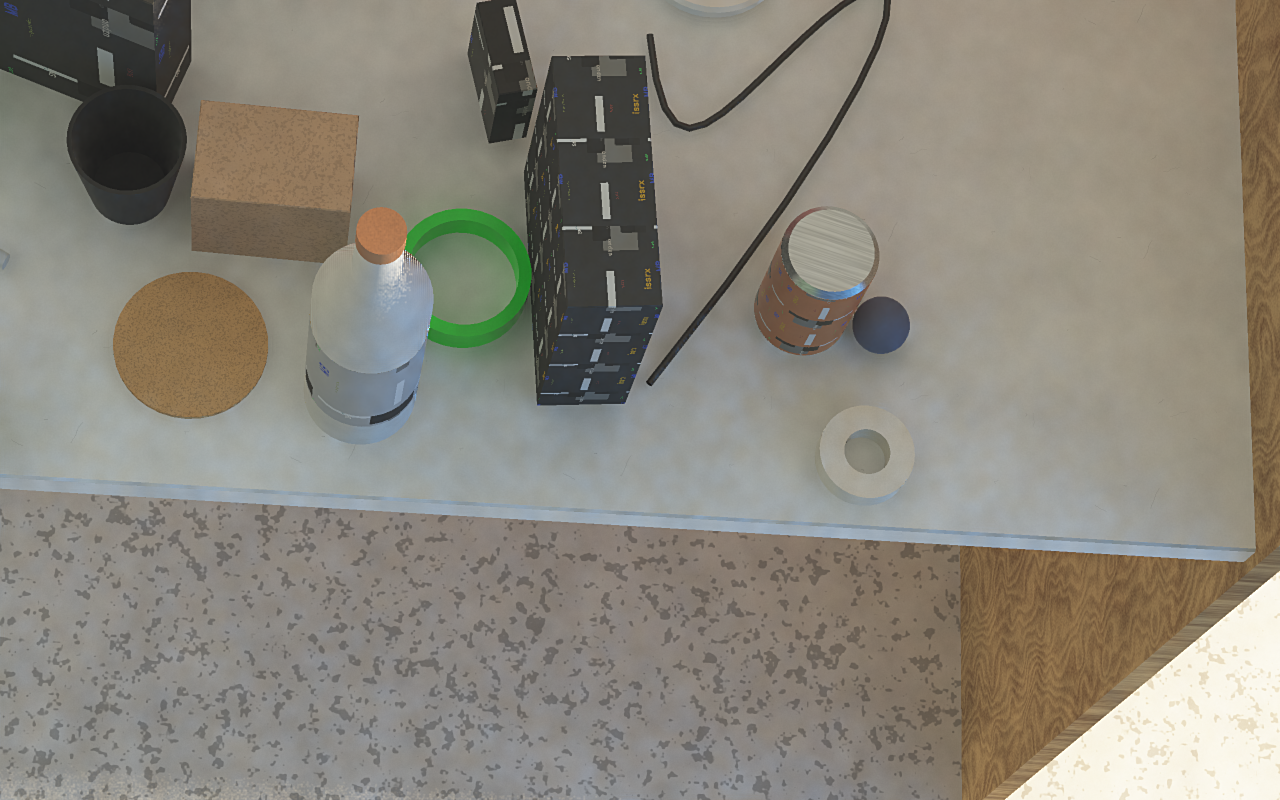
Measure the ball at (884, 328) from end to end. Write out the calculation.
Actual size ≈ 3.9 cm
Edge pixels: (861, 305), (901, 345)
Size in the image = √((901 − 861)² + (345 − 305)²) = 57 px
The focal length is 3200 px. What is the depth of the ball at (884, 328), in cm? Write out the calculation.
Distance = focal length × actual size ÷ size in the image = 3200 × 3.9 ÷ 57 = 218.9 cm
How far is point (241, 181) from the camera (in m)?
2.10
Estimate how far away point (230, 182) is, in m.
2.10
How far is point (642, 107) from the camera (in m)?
2.05
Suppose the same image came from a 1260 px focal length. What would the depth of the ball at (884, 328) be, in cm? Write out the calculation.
Distance = focal length × actual size ÷ size in the image = 1260 × 3.9 ÷ 57 = 86.2 cm
